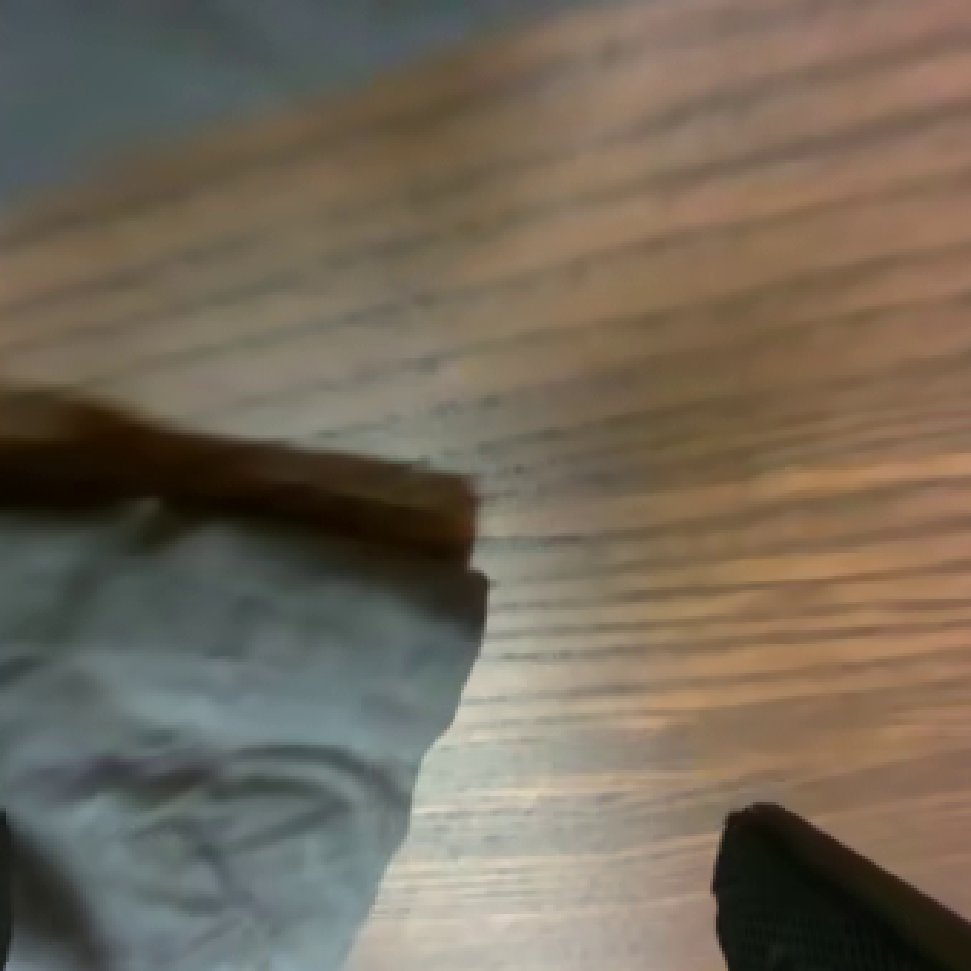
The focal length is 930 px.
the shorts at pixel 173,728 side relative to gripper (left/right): left
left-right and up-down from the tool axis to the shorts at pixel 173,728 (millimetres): 34 left, 32 down
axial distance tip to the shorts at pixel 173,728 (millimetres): 61
